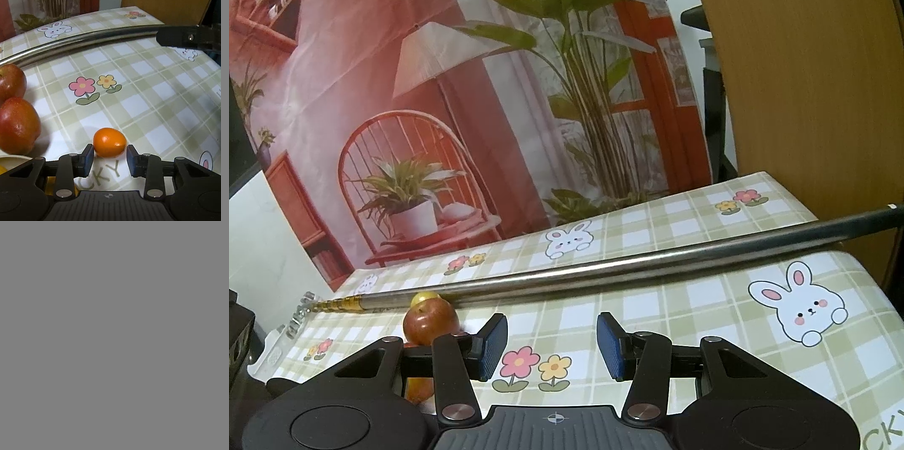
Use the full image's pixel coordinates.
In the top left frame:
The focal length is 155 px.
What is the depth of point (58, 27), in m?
0.346
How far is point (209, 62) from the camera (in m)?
0.329
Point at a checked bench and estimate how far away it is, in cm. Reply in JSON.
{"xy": [153, 99], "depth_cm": 24.2}
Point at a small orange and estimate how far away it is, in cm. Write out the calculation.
Position in the image: (110, 142)
Edges: (93, 142), (127, 142)
Apparent span = 127 − 93 = 34 px
Physical span ≈ 3.5 cm
Distance = focal length × physical span / apparent span = 155 × 3.5 / 34 = 16.0 cm
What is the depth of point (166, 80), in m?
0.269
